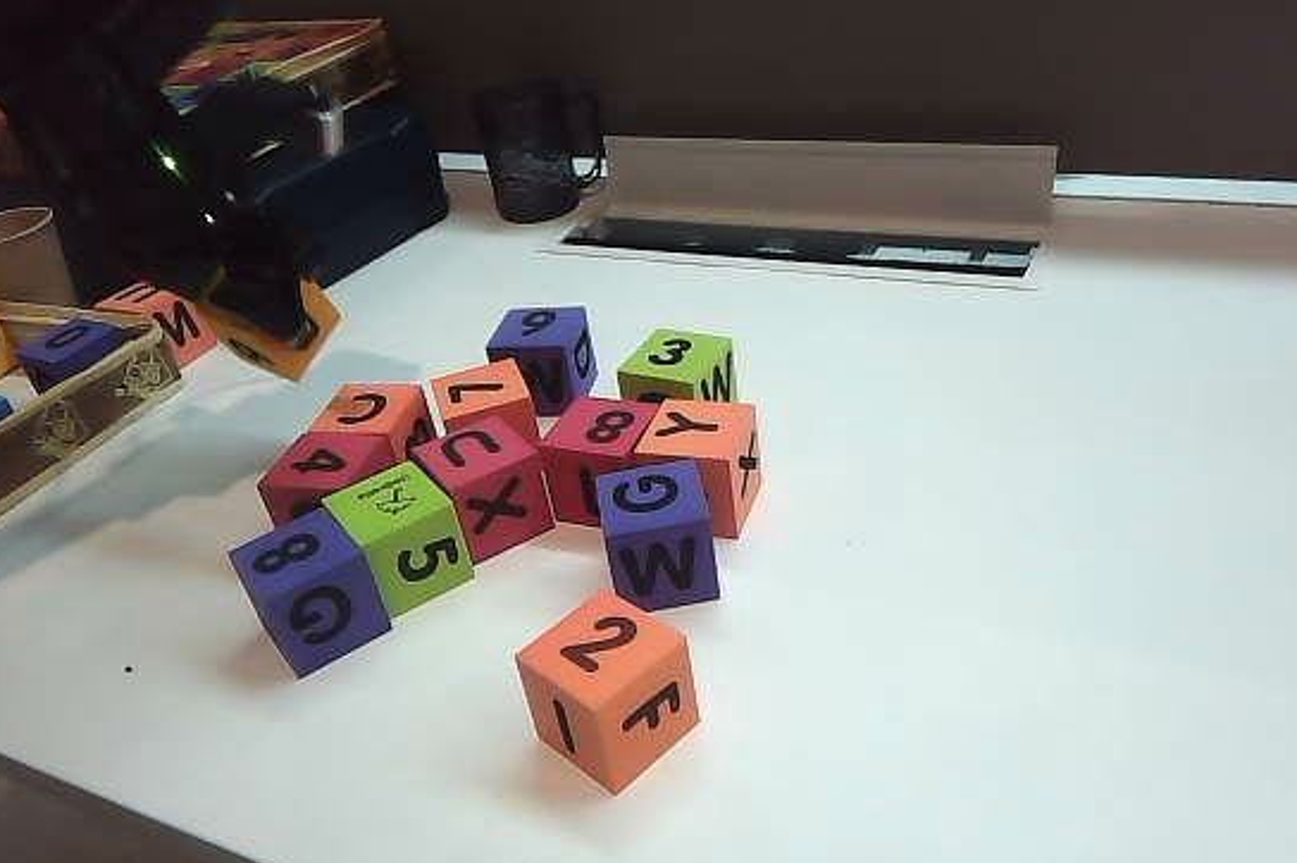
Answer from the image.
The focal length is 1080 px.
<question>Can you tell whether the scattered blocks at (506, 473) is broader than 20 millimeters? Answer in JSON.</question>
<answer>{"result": true}</answer>
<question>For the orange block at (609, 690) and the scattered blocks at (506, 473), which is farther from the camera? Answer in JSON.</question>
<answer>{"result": "scattered blocks"}</answer>
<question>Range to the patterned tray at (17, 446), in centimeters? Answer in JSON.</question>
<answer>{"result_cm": 68.0}</answer>
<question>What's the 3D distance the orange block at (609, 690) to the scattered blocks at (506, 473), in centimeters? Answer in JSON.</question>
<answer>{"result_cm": 17.5}</answer>
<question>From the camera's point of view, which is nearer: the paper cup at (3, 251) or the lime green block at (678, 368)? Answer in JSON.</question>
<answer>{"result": "lime green block"}</answer>
